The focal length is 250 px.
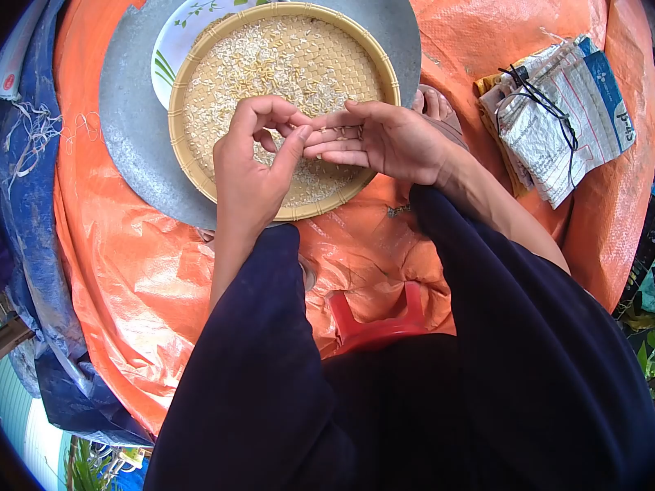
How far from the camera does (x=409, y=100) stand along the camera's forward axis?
276 mm

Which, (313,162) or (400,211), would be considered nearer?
(313,162)

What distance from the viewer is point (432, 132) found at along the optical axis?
0.681 ft

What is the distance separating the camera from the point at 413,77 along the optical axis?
0.849ft

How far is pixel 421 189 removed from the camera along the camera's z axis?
27.4cm

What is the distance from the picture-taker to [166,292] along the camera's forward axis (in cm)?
47.7

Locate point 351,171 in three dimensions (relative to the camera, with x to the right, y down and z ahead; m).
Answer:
(0.031, -0.097, 0.321)

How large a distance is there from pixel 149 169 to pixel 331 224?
1.069ft

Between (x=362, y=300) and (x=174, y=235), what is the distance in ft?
1.334

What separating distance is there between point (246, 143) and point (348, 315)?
38.8 centimetres

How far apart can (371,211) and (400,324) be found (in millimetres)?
233

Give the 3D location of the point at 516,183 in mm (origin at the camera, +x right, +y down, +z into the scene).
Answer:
(385, -125, 395)

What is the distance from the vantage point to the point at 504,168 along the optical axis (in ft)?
1.282

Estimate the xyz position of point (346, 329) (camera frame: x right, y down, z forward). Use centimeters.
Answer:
(3.5, 16.5, 47.4)

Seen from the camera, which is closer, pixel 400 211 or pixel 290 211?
pixel 290 211

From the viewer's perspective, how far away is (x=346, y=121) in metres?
0.248

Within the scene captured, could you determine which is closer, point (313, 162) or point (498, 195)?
point (498, 195)

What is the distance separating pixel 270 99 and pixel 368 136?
13.0 cm

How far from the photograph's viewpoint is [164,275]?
17.08 inches

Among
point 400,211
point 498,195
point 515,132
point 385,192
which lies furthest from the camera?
point 400,211

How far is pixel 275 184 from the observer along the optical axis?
0.672 ft

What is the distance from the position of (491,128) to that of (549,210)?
261 mm

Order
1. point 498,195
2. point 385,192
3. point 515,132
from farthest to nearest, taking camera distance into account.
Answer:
point 385,192 → point 515,132 → point 498,195
